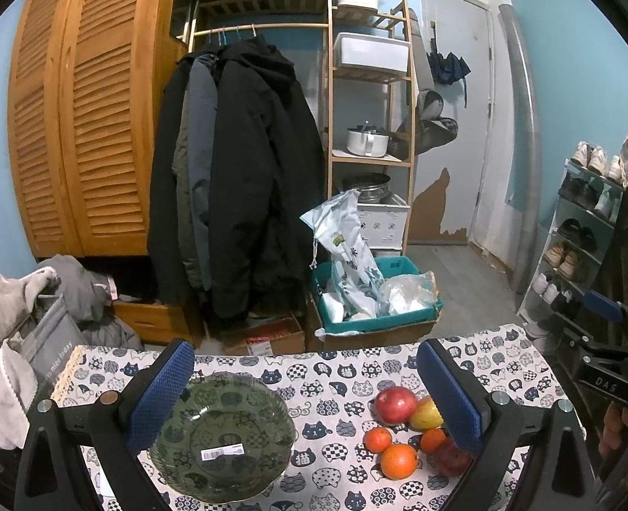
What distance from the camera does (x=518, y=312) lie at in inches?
46.31

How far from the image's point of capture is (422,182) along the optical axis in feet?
5.56

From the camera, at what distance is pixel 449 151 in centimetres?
159.2

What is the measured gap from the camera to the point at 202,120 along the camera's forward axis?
56.4cm

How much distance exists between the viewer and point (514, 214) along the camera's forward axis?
1490 millimetres

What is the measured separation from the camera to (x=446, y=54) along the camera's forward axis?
1234 mm

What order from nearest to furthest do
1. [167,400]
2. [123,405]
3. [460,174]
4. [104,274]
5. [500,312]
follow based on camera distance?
1. [123,405]
2. [167,400]
3. [104,274]
4. [500,312]
5. [460,174]

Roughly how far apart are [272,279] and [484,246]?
69.60 inches

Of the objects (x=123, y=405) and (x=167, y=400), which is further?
(x=167, y=400)

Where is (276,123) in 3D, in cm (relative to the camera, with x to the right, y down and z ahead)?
(-9.3, -34.2, 63.6)

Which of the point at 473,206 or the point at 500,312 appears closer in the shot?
the point at 500,312

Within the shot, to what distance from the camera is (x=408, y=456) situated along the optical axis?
0.30m

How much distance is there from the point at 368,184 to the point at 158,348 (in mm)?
1060

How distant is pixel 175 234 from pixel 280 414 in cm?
51.4

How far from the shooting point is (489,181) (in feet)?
5.41

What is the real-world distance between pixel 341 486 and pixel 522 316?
144.1 centimetres

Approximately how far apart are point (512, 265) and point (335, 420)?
181.7 cm

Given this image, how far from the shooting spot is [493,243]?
5.585 feet

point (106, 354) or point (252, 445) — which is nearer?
point (252, 445)

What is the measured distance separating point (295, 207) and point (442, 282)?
1.17 m

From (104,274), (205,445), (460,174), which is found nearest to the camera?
(205,445)

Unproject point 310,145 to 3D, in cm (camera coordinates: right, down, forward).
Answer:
(-1.0, -35.9, 83.5)

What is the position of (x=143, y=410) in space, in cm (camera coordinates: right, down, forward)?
(-5.5, 5.0, 6.4)
